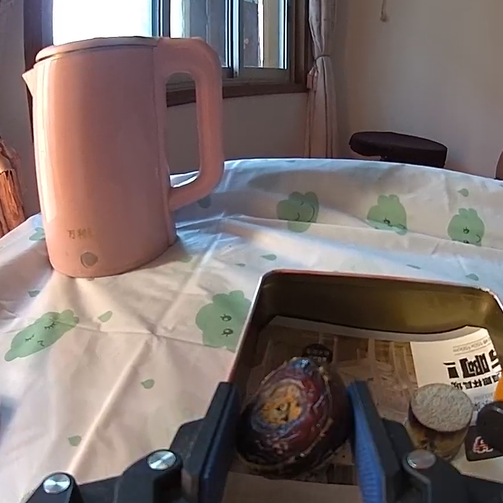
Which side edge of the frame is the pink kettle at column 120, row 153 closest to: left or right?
left
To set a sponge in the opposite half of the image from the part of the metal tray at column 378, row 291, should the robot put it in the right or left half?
left
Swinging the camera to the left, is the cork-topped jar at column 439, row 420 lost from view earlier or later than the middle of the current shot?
earlier
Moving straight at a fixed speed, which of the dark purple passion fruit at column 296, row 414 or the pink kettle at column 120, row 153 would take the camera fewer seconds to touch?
the dark purple passion fruit
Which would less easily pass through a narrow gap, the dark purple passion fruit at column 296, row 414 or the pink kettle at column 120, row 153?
the pink kettle
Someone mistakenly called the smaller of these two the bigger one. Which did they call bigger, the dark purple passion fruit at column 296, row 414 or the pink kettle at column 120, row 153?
the dark purple passion fruit
